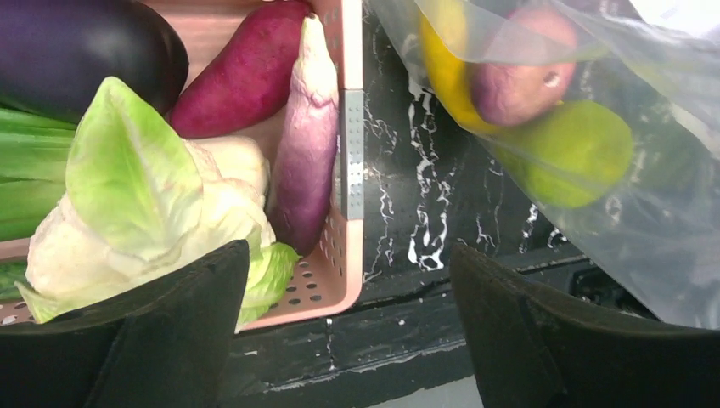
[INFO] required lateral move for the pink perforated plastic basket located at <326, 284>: left
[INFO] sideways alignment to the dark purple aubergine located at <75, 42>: left by 12.8 centimeters
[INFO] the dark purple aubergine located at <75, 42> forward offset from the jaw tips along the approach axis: 8.7 centimeters
